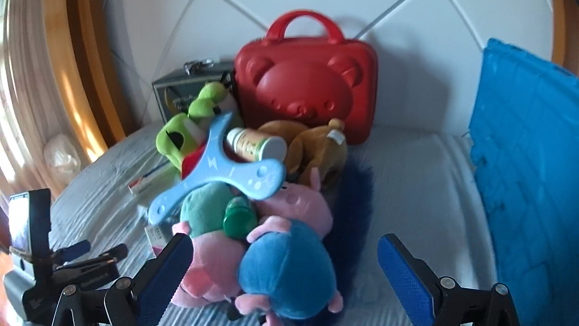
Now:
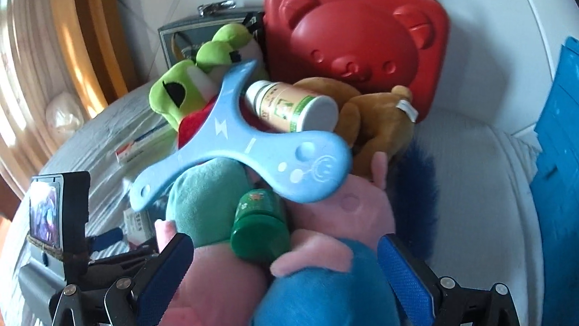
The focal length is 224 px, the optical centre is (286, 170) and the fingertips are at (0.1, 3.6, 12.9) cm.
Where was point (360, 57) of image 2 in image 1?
[306, 101]
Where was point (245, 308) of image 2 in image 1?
[235, 267]
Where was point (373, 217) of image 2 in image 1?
[307, 206]
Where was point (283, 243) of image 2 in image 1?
[253, 224]
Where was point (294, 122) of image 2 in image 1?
[257, 155]
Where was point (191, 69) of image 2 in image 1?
[186, 121]
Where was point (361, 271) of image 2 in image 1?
[297, 233]
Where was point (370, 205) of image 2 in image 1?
[305, 199]
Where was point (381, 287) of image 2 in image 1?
[310, 241]
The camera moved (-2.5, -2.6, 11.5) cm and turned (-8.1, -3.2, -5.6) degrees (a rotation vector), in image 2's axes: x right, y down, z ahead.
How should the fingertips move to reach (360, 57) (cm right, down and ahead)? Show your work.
Same point in image 1: (306, 101)
Lens distortion: too large to triangulate
Depth by eye ≈ 26.2 cm
Right of the camera ≈ 10.0 cm
Down from the camera ≈ -15.2 cm
Offset = (right, down, depth) - fingertips = (10.0, -15.2, 26.2) - (0.1, 3.6, 12.9) = (9.9, -18.8, 13.3) cm
Between the fingers? no
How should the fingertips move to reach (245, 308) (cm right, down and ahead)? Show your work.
Same point in image 1: (235, 267)
Lens distortion: too large to triangulate
Depth by eye ≈ 13.3 cm
Right of the camera ≈ -2.8 cm
Down from the camera ≈ 9.6 cm
Offset = (right, down, depth) - fingertips = (-2.8, 9.6, 13.3) - (0.1, 3.6, 12.9) = (-2.9, 6.0, 0.4) cm
Between the fingers? no
